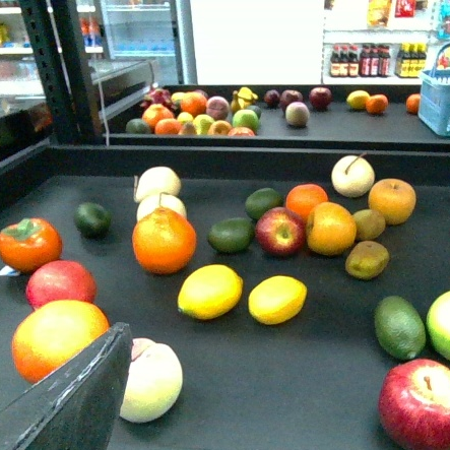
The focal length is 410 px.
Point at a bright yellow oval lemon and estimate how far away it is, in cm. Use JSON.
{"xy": [209, 291], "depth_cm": 53.2}
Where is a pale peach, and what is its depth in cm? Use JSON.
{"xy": [152, 380], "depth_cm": 39.0}
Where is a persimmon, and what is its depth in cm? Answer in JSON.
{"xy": [29, 245], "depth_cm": 61.7}
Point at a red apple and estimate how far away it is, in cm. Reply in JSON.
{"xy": [426, 405], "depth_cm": 34.9}
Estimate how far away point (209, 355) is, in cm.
49.8
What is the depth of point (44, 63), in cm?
102.9
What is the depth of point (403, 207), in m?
0.763
